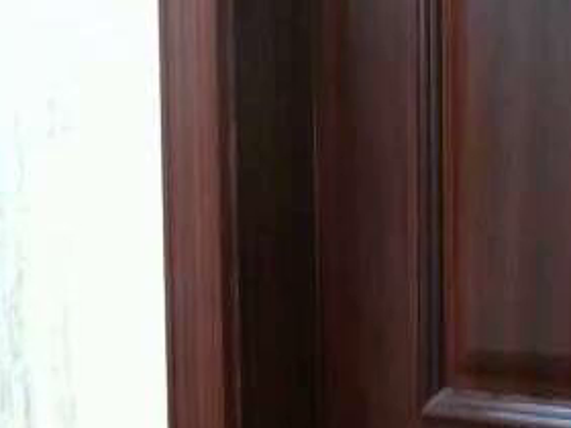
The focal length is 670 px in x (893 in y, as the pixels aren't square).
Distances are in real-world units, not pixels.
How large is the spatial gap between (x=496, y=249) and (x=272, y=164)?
0.685 ft

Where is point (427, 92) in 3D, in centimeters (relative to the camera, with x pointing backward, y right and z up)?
(-56.5, 12.2, 7.8)

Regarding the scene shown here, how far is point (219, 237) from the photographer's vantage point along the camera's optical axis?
0.576 m

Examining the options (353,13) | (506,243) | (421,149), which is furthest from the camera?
(353,13)

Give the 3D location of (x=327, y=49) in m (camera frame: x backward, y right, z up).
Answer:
(-0.644, 0.042, 0.115)

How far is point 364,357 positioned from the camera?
603 millimetres

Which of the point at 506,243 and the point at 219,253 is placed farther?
the point at 219,253

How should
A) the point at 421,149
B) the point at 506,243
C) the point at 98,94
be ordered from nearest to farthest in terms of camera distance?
the point at 506,243 → the point at 421,149 → the point at 98,94

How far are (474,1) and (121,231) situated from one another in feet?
1.262

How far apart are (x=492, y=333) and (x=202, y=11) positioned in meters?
0.311

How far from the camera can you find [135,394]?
0.681 m

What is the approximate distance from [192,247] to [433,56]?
0.237 m

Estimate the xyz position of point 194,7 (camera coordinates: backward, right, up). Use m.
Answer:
(-0.594, -0.071, 0.128)

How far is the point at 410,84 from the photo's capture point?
0.577 m

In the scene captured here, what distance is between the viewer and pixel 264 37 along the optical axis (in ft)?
2.004

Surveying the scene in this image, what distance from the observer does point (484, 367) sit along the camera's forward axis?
0.520 metres

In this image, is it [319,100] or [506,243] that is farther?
[319,100]

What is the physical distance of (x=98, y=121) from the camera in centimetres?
74.2

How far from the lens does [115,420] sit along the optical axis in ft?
2.301

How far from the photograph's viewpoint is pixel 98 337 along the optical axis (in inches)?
28.63

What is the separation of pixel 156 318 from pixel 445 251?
284 millimetres

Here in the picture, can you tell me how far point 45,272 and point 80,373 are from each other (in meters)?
0.107

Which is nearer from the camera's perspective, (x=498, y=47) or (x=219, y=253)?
(x=498, y=47)
